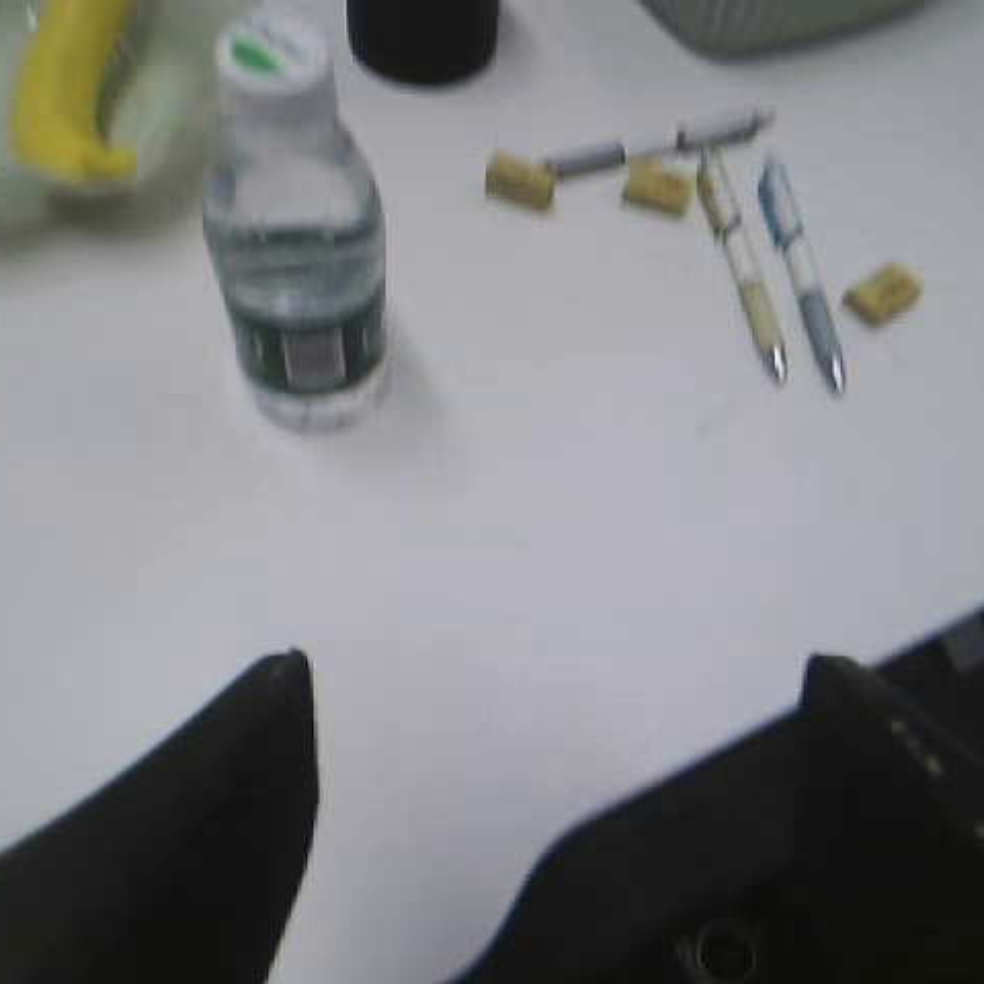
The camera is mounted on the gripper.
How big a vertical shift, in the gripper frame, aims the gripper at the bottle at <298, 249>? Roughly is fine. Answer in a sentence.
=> Viewed through the wrist-mounted camera, the bottle at <298, 249> is displaced vertically from the gripper's boresight by 1 inch up.
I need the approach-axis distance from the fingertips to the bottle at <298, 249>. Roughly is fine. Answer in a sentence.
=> Only counting the approach direction, the bottle at <298, 249> is forward of the fingertip plane by 8 inches.
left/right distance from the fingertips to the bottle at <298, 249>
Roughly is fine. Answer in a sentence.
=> Lining my fingers up with the bottle at <298, 249> takes a sideways move of 3 inches to the left.
